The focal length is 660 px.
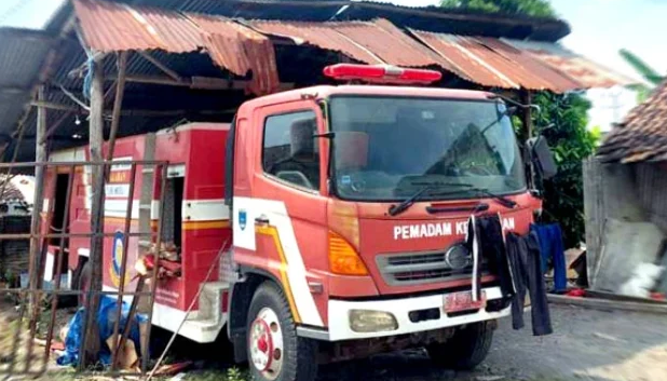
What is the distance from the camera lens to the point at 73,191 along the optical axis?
9304mm

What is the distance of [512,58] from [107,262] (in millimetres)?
6259

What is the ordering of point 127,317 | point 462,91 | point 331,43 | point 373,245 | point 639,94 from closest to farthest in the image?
1. point 373,245
2. point 462,91
3. point 127,317
4. point 331,43
5. point 639,94

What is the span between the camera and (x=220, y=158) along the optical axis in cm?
642

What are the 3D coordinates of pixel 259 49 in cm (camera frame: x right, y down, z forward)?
(-83, -159, 738)

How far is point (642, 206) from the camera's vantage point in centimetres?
1012

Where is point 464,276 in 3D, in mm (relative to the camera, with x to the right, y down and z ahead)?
(996, 655, 4976)

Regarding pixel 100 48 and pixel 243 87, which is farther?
pixel 243 87

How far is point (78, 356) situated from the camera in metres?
6.64

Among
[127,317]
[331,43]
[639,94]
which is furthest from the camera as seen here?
[639,94]

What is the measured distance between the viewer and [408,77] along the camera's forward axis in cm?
580

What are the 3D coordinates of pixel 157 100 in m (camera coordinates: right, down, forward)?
(-2.85, -1.45, 10.63)

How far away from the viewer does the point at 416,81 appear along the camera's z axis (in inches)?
233

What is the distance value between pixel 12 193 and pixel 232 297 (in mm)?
19513

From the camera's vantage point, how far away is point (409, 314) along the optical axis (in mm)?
4706

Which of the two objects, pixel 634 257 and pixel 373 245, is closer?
pixel 373 245

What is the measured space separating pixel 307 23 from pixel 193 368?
16.0ft

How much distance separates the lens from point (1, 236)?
559 cm

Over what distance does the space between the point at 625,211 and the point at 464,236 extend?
631 cm

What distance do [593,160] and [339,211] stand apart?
681cm

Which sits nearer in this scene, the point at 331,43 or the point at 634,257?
the point at 331,43

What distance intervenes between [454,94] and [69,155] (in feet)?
22.7

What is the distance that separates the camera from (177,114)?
10.2 meters
